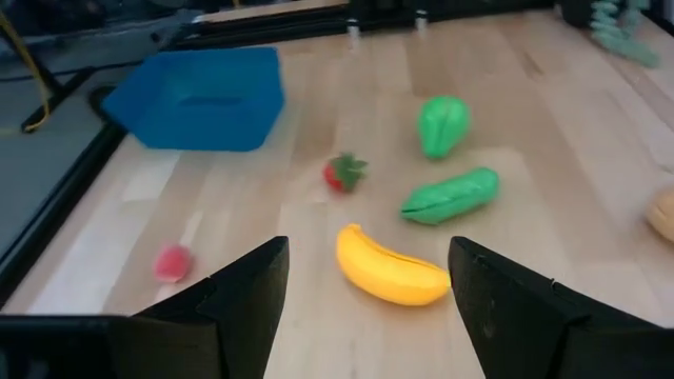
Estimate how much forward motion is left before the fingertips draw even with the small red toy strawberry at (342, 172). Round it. 0.21 metres
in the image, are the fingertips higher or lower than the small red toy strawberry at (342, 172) lower
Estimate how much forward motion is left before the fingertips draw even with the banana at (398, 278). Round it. 0.10 metres
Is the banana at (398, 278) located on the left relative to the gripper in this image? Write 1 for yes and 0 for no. 0
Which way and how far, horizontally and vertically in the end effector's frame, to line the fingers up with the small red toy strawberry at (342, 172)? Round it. 0.01 metres left / 0.03 metres down
